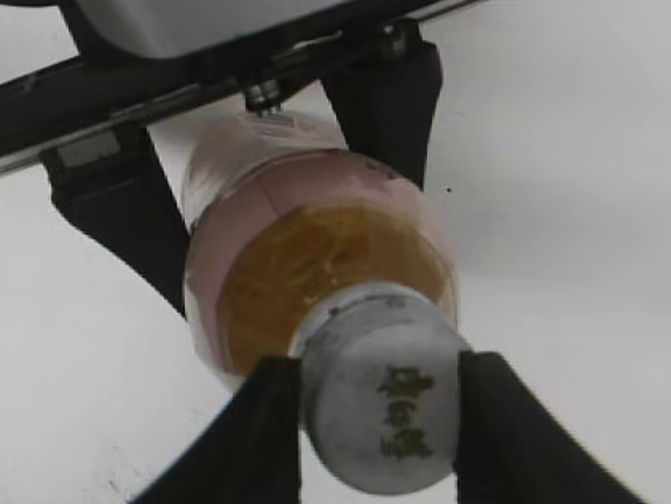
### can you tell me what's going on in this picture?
a robot gripper with black fingers is around a clear container with a pinkish band, amber-brown contents and a silver-grey cap, above a white surface.

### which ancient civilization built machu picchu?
the inca

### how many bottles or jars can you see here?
just one

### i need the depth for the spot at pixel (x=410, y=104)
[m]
0.196

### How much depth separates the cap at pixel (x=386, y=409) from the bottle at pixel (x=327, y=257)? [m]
0.031

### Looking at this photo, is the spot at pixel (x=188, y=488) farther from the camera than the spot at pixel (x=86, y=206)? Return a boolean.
False

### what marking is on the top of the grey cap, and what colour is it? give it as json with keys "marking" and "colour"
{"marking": "worn characters", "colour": "dark brownish gold"}

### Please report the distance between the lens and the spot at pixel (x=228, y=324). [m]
0.145

